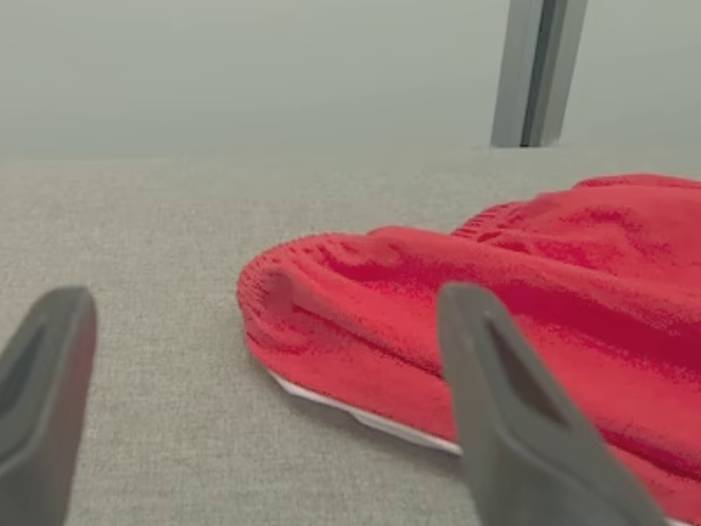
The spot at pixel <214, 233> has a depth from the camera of 0.380 m.
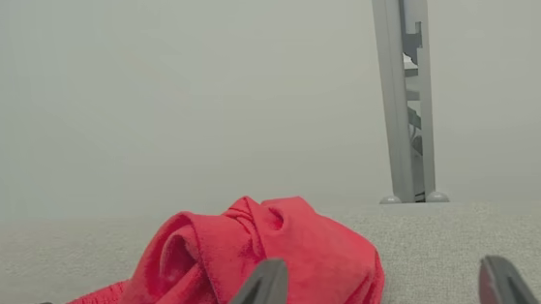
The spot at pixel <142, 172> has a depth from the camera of 0.915 m.
